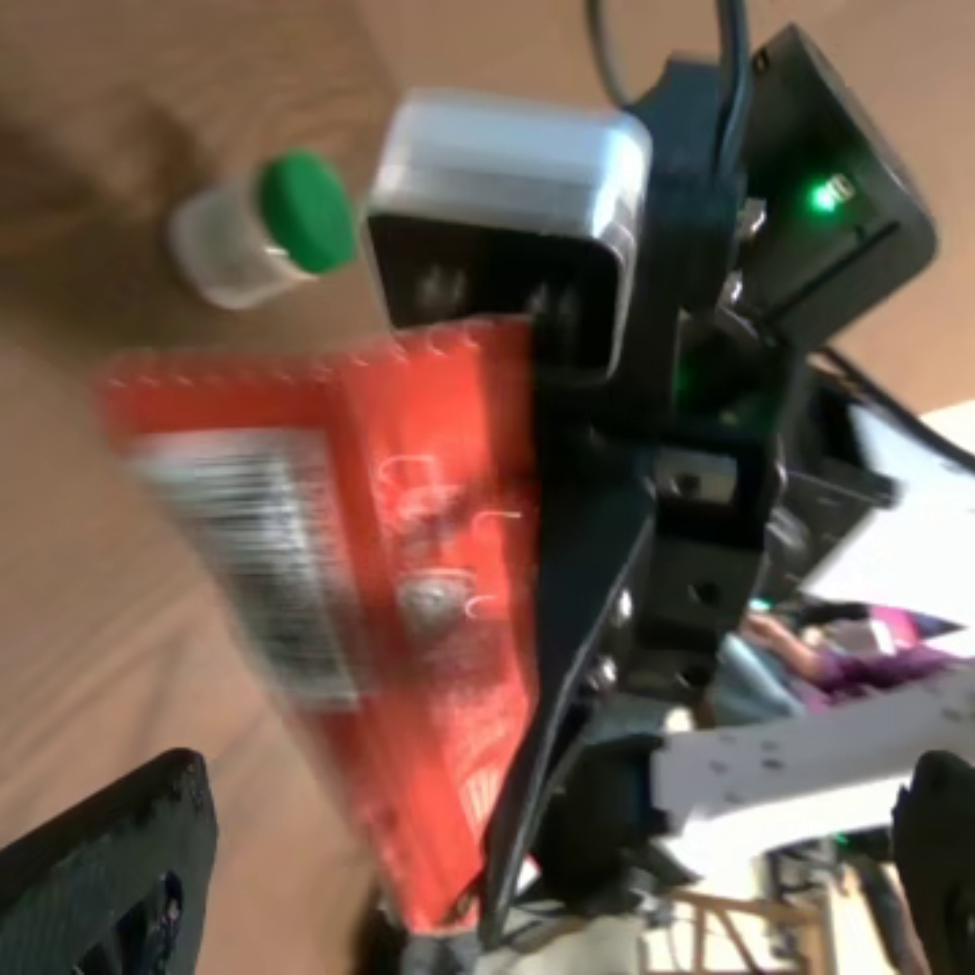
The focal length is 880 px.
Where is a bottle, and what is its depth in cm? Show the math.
Location: (261, 234)
Edge pixels: (179, 270), (347, 195)
Size in pixels = sqrt((347 - 179)^2 + (270 - 195)^2) = 184 px
True size: about 10.3 cm
Distance from the camera = focal length * true size / size in pixels = 880 * 10.3 / 184 = 49.3 cm
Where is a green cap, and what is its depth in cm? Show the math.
Location: (299, 193)
Edge pixels: (279, 157), (335, 268)
Size in pixels = sqrt((335 - 279)^2 + (268 - 157)^2) = 124 px
True size: about 6.4 cm
Distance from the camera = focal length * true size / size in pixels = 880 * 6.4 / 124 = 45.4 cm
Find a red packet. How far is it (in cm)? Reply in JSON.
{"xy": [339, 469], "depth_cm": 7.7}
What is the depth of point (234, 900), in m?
0.403
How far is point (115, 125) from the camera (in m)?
0.478
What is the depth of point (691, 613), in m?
0.196
